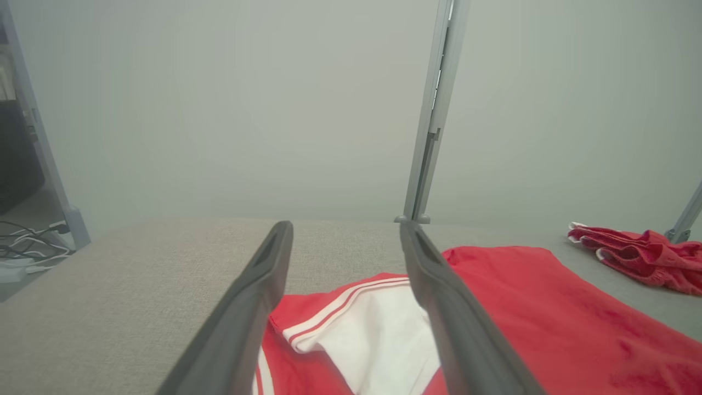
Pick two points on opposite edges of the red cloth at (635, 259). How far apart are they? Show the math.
Physical size ≈ 6.1 cm
Opposite edges: (631, 277), (642, 235)
Size in pixels = √((642 − 631)² + (277 − 235)²) = 43 px
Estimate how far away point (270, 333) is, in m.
0.23
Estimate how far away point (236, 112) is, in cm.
66.8
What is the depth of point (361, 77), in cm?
65.6
